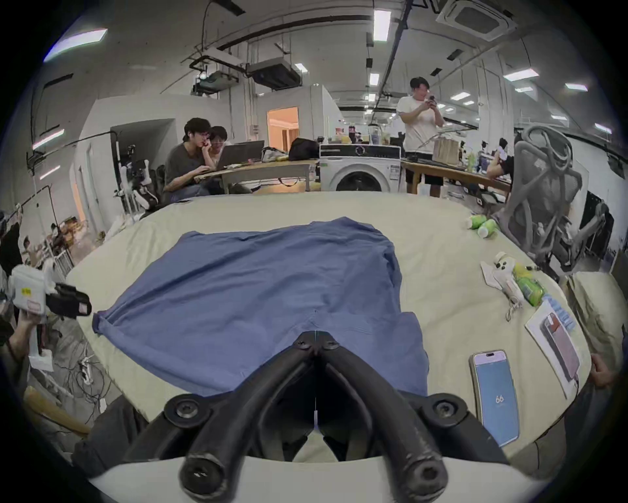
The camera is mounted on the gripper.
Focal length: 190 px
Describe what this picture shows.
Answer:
A blue cloth garment lies spread on a pale-covered table in front of a black gripper, with a phone and small toys to the right and people and a washing machine in the background of a busy workspace.
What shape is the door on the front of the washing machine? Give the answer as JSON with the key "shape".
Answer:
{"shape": "round"}
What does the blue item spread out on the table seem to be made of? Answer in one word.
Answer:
Fabric
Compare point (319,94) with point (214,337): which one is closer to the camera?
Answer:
Point (214,337).
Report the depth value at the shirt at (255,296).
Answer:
Roughly 12.2 in.
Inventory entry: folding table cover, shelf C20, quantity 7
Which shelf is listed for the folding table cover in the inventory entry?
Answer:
The folding table cover is listed on shelf C20.
